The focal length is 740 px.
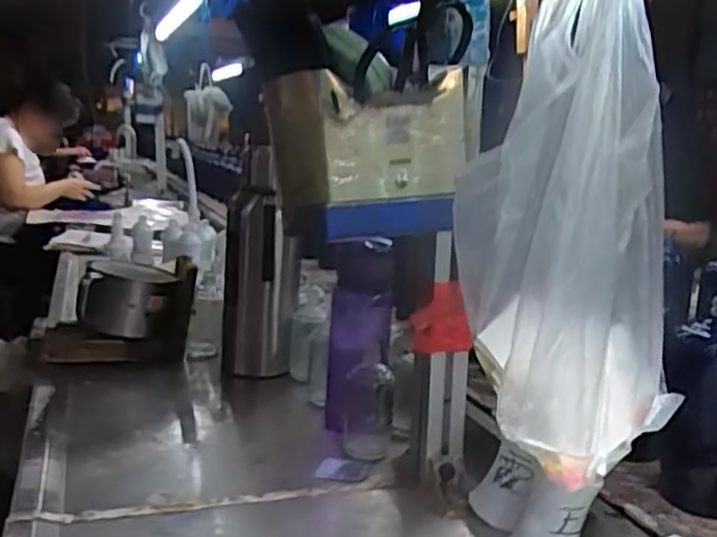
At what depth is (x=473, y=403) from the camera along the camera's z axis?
2.837 ft

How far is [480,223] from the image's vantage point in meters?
0.49

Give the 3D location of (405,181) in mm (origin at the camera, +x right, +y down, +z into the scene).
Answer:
(40, -75, 639)

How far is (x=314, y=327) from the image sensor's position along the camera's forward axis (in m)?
1.05

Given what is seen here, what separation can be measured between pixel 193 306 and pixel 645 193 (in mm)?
761

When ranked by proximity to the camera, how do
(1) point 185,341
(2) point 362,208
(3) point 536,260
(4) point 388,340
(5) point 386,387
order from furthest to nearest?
(1) point 185,341, (4) point 388,340, (5) point 386,387, (2) point 362,208, (3) point 536,260

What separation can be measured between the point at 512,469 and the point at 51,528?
1.345 ft

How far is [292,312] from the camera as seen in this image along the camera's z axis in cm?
107.7

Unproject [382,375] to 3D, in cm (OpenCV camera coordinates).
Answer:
(2.7, 11.8, 81.9)

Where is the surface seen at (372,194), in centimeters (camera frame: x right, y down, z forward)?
(1.2, -6.2, 62.2)

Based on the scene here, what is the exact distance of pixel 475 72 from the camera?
695mm

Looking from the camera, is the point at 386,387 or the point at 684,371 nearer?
the point at 684,371

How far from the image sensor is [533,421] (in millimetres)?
410

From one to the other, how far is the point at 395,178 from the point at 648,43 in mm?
232

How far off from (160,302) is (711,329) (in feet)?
2.51

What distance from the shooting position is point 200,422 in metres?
0.87

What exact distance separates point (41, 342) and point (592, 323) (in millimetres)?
865

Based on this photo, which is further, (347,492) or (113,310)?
(113,310)

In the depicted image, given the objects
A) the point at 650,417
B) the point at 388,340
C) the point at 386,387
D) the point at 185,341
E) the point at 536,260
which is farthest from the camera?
the point at 185,341

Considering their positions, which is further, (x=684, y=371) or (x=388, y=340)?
(x=388, y=340)

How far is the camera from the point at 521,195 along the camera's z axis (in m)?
0.47

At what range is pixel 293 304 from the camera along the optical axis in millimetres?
1083

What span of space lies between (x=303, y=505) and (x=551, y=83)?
45.5 centimetres
